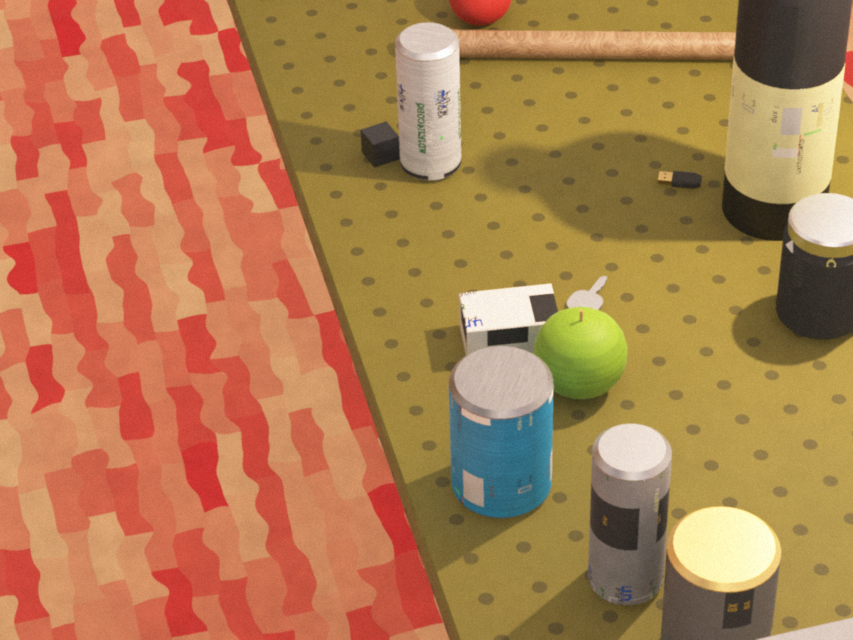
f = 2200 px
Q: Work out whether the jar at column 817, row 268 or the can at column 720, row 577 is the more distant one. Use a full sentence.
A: Of the jar at column 817, row 268 and the can at column 720, row 577, the more distant from the viewpoint is the jar.
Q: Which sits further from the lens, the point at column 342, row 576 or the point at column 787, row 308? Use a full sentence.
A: Seen from the camera, of the point at column 787, row 308 and the point at column 342, row 576 the further one is the point at column 342, row 576.
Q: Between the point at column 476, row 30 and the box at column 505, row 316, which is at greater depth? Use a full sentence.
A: From the camera's viewpoint, the farther of the point at column 476, row 30 and the box at column 505, row 316 is the point at column 476, row 30.
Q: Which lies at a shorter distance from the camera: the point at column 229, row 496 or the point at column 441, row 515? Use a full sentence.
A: In the comparison between the point at column 229, row 496 and the point at column 441, row 515, the closer to the camera is the point at column 441, row 515.
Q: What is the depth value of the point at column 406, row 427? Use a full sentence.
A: From where the picture was taken, the point at column 406, row 427 is about 1.67 m away.
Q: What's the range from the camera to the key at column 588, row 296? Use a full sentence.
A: The estimated depth of the key at column 588, row 296 from the camera is 1.78 m.
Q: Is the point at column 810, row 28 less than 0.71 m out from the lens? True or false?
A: False.
